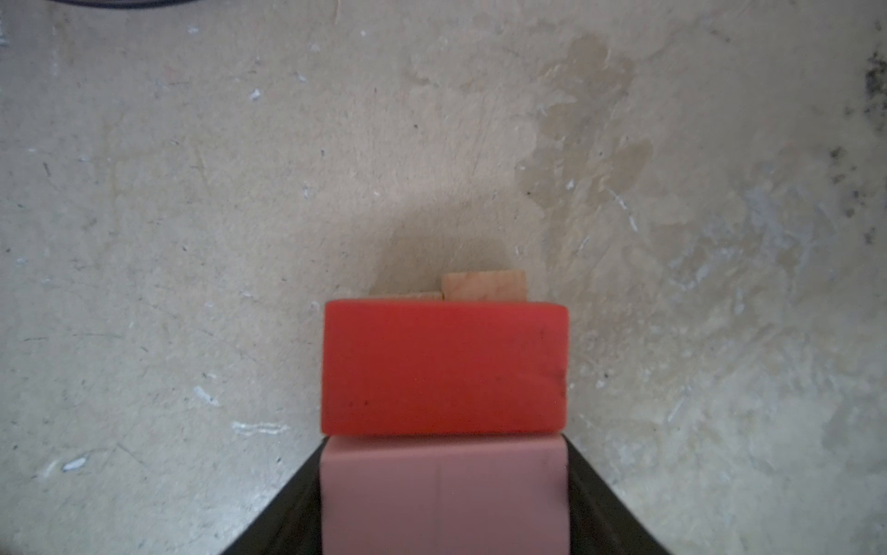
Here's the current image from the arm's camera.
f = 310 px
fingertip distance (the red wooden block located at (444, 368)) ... 36 mm.
